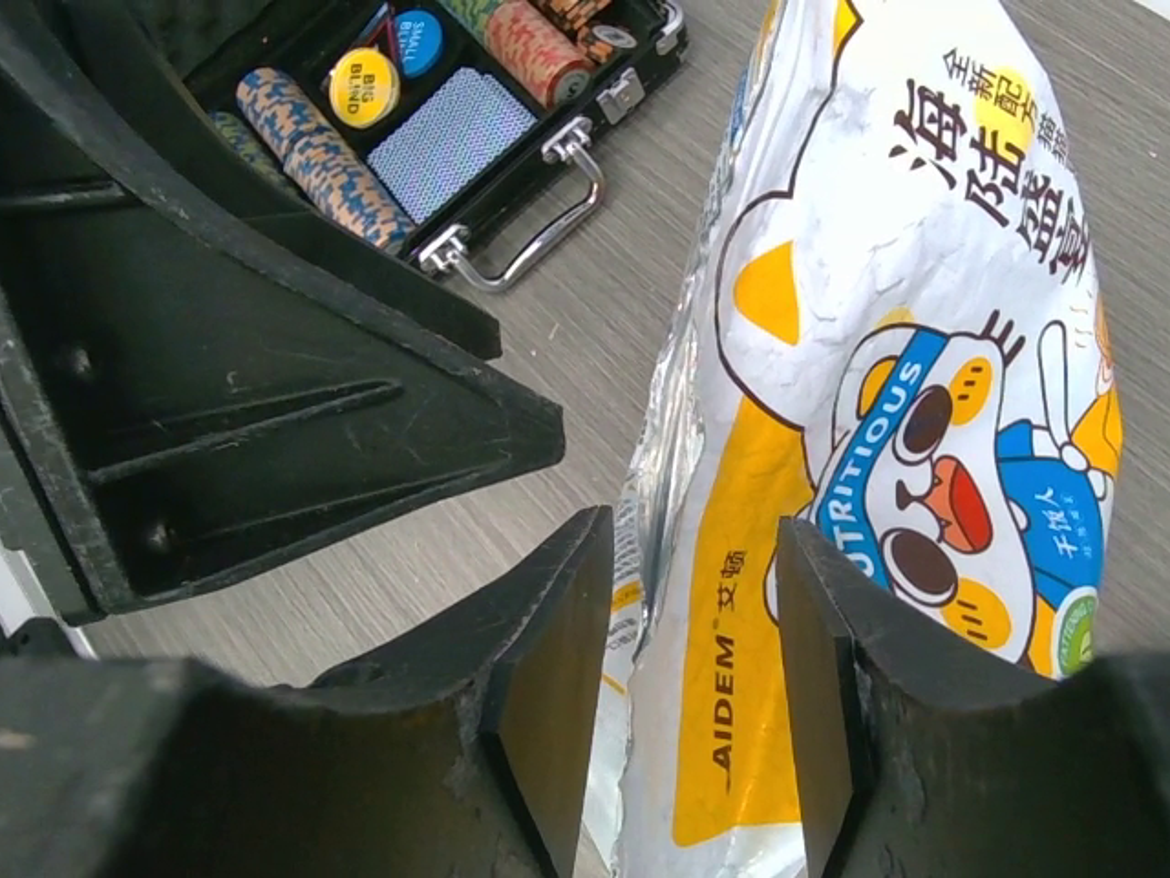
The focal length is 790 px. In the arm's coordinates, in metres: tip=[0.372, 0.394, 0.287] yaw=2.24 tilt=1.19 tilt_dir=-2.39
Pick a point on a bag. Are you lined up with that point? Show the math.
Bag: at (883, 397)
Spot straight below the gripper: (795, 628)
Error right in the picture ~ 0.041 m
Error up in the picture ~ 0.052 m
Picture right, in the arm's axes = (cos(yaw), sin(yaw)) = (cos(2.24), sin(2.24)) = (-0.620, 0.784)
Picture up, in the arm's axes = (-sin(yaw), cos(yaw)) = (-0.784, -0.620)
Move = error right * picture right + error up * picture up = 0.041 * (-0.620, 0.784) + 0.052 * (-0.784, -0.620) = (-0.066, 0.000) m
New position = tip + move = (0.372, 0.394) + (-0.066, 0.000) = (0.306, 0.394) m
Length of the move = sqrt((-0.066)**2 + 0.000**2) = 0.066 m
Lined up (within 0.02 m)? 0.066 >= 0.02, so no
